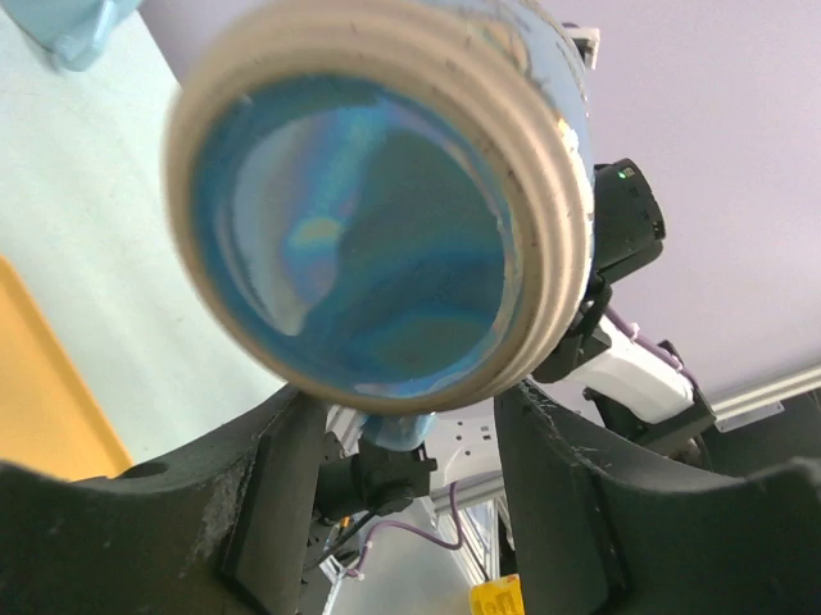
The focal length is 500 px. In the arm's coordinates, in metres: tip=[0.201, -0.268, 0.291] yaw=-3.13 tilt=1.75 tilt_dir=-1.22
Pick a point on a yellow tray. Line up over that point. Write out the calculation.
Yellow tray: at (55, 432)
Where the gripper would land: left of the image
Gap right in the image ≈ 0.010 m
Gap up in the image ≈ 0.133 m
Image right, in the arm's axes = (cos(yaw), sin(yaw)) = (cos(-3.13), sin(-3.13)) = (-1.000, -0.012)
Image up, in the arm's axes = (-sin(yaw), cos(yaw)) = (0.012, -1.000)
Move = gap right × image right + gap up × image up = 0.010 × (-1.000, -0.012) + 0.133 × (0.012, -1.000) = (-0.008, -0.133) m
Target = tip + move = (0.201, -0.268) + (-0.008, -0.133) = (0.193, -0.401) m
Length of the move = √((-0.008)² + (-0.133)²) = 0.133 m
Lined up already (within 0.02 m)? 0.133 ≥ 0.02, so no
